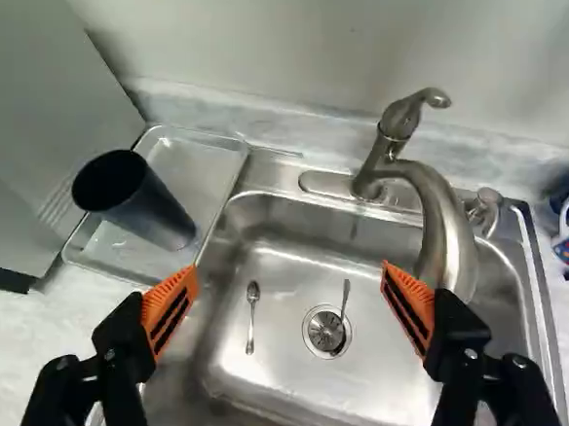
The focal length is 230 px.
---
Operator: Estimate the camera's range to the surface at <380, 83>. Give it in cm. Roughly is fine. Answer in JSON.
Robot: {"estimate_cm": 38}
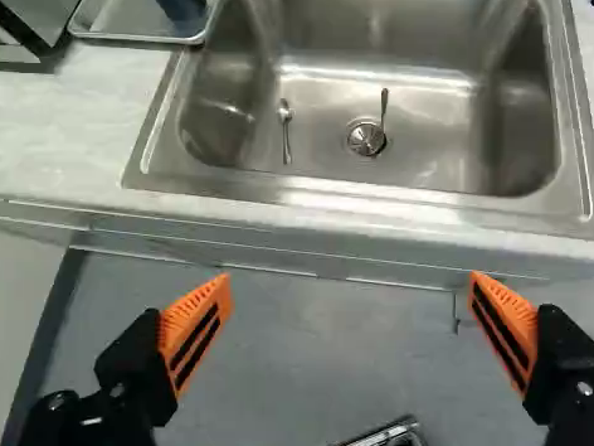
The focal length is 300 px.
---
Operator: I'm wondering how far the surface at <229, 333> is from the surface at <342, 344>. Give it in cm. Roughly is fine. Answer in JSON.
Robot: {"estimate_cm": 44}
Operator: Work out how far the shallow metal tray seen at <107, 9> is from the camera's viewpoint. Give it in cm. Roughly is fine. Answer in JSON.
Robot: {"estimate_cm": 55}
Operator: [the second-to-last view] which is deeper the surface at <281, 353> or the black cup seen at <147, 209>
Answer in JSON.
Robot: {"estimate": "surface at <281, 353>"}
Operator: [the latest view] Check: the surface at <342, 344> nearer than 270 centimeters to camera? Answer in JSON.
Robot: {"estimate": true}
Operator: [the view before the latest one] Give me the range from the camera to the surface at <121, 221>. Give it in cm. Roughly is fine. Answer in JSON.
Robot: {"estimate_cm": 28}
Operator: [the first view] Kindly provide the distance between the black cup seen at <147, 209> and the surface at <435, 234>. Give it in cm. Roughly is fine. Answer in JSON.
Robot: {"estimate_cm": 32}
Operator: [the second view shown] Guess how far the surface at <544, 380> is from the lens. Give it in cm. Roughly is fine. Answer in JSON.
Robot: {"estimate_cm": 10}
